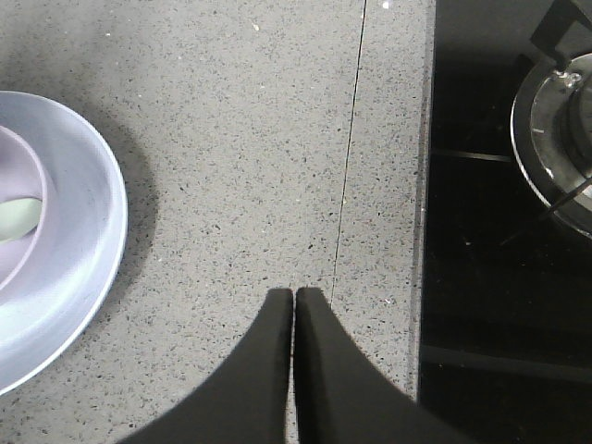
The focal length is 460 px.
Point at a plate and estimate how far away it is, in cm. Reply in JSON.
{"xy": [84, 232], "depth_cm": 32.7}
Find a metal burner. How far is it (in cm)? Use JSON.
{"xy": [560, 139], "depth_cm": 33.3}
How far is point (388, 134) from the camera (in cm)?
35.7
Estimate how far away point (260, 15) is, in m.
0.405
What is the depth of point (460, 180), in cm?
33.8
